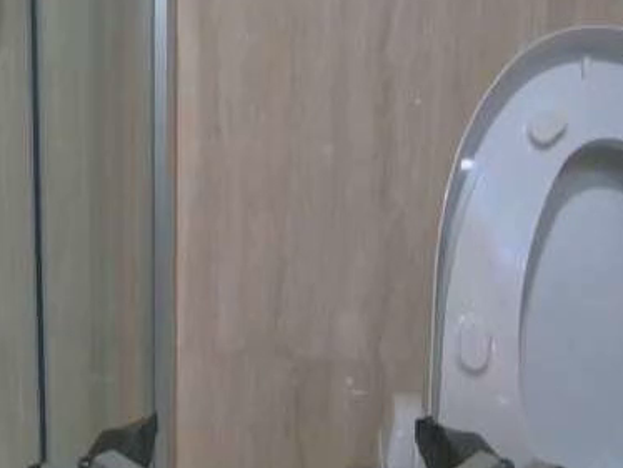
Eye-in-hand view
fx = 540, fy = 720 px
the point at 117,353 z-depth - 870mm
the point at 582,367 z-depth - 638mm
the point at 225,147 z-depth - 925mm
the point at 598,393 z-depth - 636mm
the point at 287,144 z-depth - 918mm
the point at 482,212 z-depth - 615mm
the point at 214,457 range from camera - 960mm
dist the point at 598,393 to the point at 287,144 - 528mm
